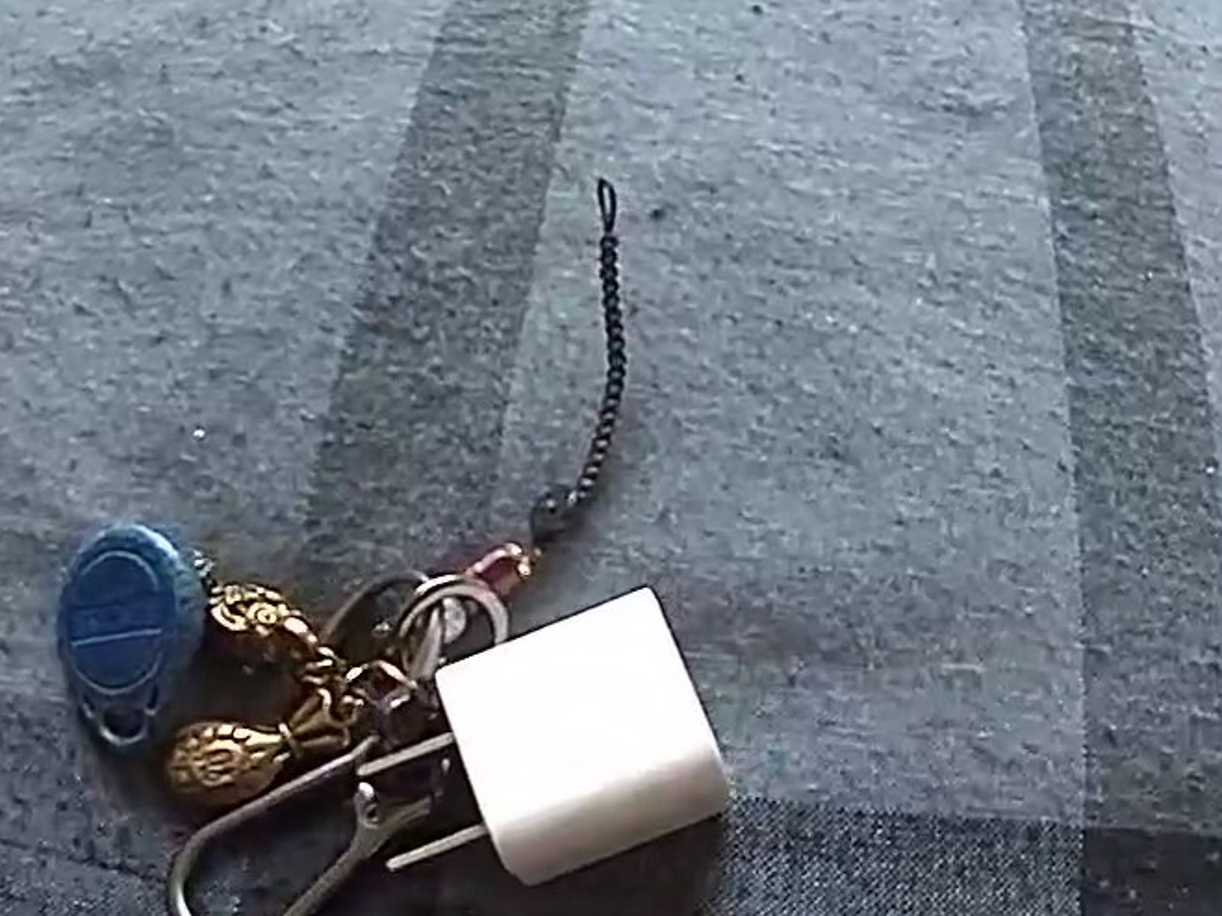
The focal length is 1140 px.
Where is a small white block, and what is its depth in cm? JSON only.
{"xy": [588, 750], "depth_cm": 13.4}
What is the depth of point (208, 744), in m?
0.15
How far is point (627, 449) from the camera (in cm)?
17.0
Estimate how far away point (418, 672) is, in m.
0.15
